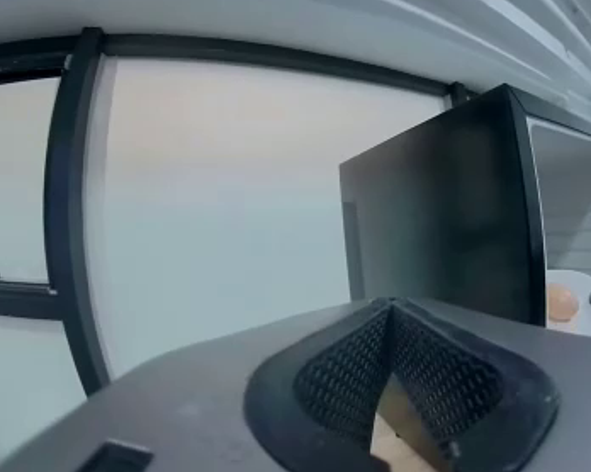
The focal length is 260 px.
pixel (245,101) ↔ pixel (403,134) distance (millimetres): 803
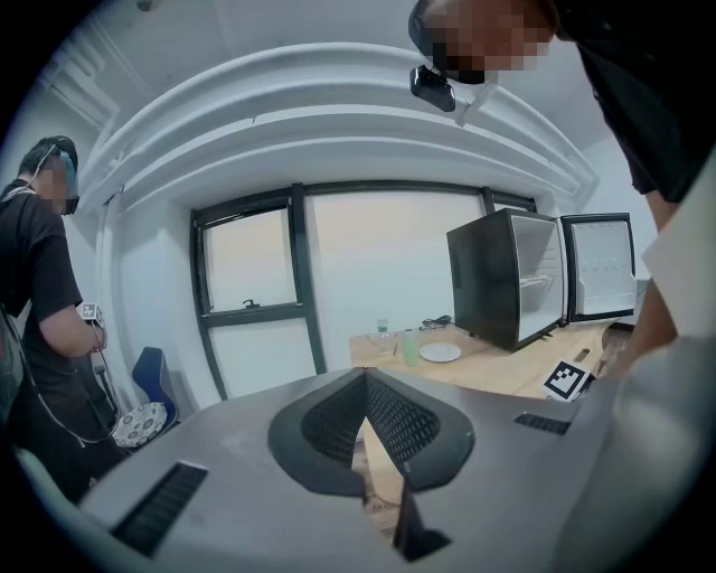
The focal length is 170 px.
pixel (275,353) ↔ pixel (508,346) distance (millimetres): 1338
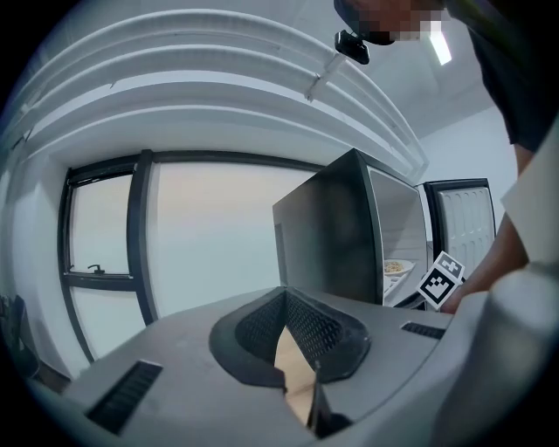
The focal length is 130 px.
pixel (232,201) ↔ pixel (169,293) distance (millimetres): 764
